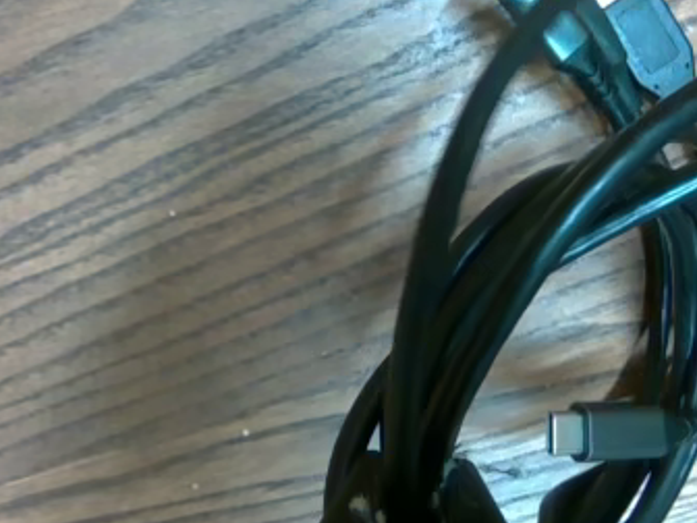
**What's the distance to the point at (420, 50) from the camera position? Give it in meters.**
0.160 meters

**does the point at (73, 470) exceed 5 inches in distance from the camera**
Yes

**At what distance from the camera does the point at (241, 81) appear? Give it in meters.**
0.163 meters

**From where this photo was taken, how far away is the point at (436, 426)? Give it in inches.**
3.9 inches

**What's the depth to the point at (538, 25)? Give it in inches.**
5.9 inches

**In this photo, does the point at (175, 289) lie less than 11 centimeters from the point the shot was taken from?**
No

